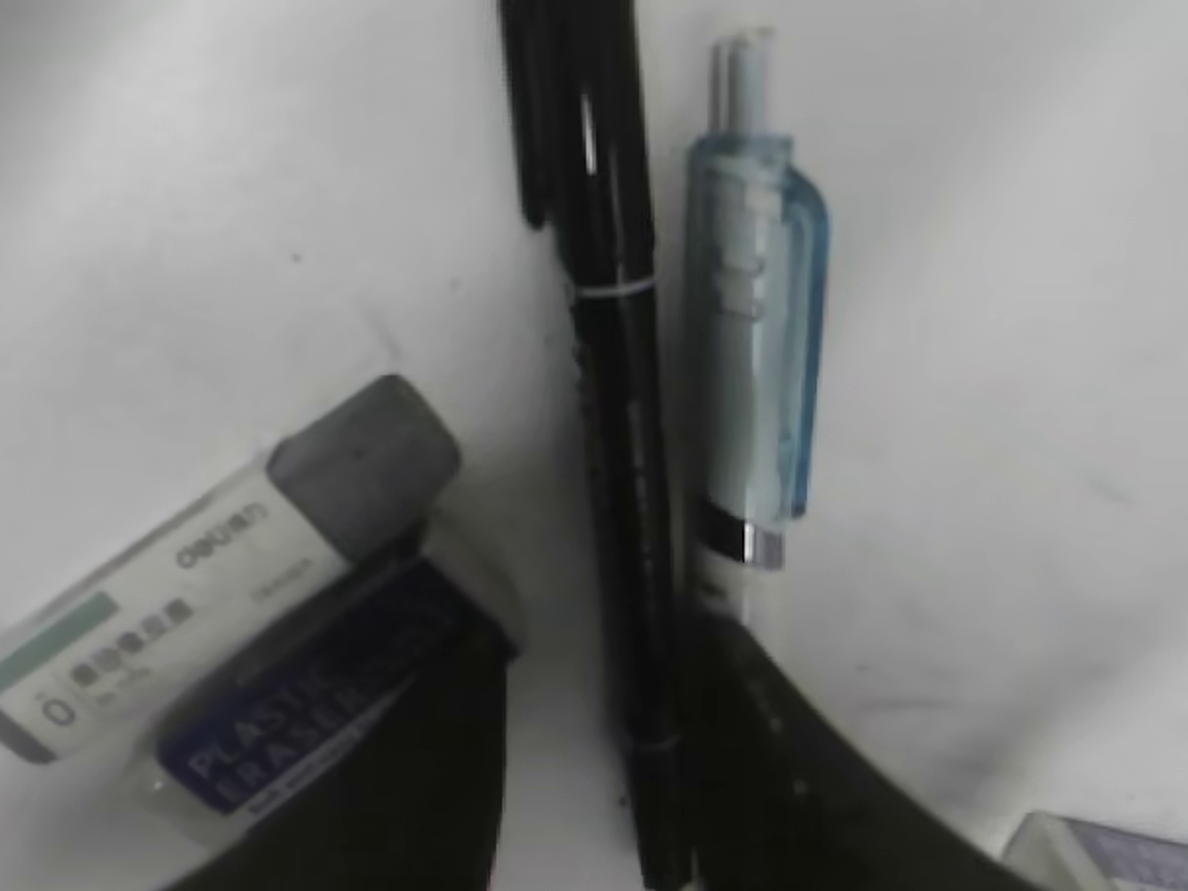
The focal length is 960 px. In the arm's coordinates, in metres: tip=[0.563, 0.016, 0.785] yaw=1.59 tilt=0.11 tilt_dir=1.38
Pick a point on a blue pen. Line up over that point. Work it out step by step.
Blue pen: at (753, 374)
Where the gripper would land: (587, 660)
Gap right in the image ≈ 0.019 m
Gap up in the image ≈ 0.042 m
Image right, in the arm's axes = (cos(yaw), sin(yaw)) = (cos(1.59), sin(1.59)) = (-0.019, 1.000)
Image up, in the arm's axes = (-sin(yaw), cos(yaw)) = (-1.000, -0.019)
Move = gap right × image right + gap up × image up = 0.019 × (-0.019, 1.000) + 0.042 × (-1.000, -0.019) = (-0.042, 0.018) m
Goal = tip + move = (0.563, 0.016) + (-0.042, 0.018) = (0.521, 0.034) m
Distance to move = √((-0.042)² + 0.018²) = 0.046 m
Lined up already (within 0.02 m)? 0.046 ≥ 0.02, so no
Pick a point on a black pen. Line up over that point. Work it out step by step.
Black pen: at (616, 491)
Where the gripper would land: (587, 660)
Gap right in the image ≈ 0.003 m
Gap up in the image ≈ 0.029 m
Image right, in the arm's axes = (cos(yaw), sin(yaw)) = (cos(1.59), sin(1.59)) = (-0.019, 1.000)
Image up, in the arm's axes = (-sin(yaw), cos(yaw)) = (-1.000, -0.019)
Move = gap right × image right + gap up × image up = 0.003 × (-0.019, 1.000) + 0.029 × (-1.000, -0.019) = (-0.029, 0.002) m
Goal = tip + move = (0.563, 0.016) + (-0.029, 0.002) = (0.534, 0.018) m
Distance to move = √((-0.029)² + 0.002²) = 0.029 m
Lined up already (within 0.02 m)? 0.029 ≥ 0.02, so no
